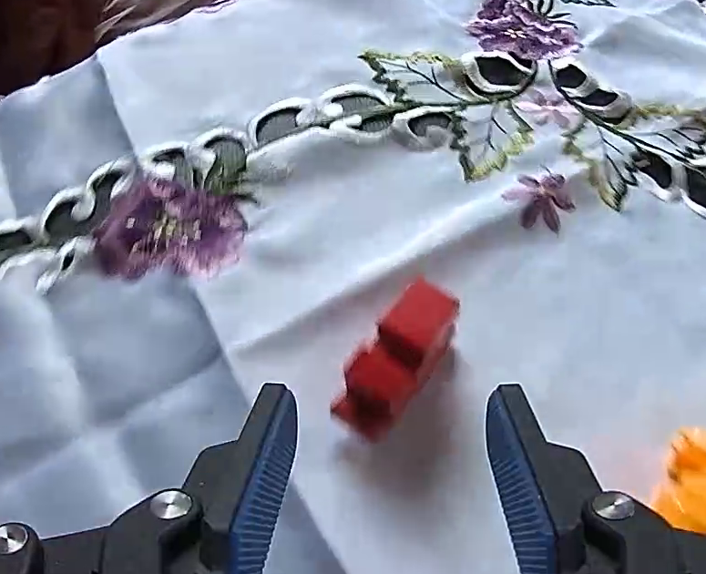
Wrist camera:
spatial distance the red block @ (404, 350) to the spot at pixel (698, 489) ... 3.7 in
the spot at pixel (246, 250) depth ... 7.8 in
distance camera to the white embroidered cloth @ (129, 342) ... 7.0 in
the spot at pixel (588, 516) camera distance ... 2.9 in
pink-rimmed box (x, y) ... Not in view
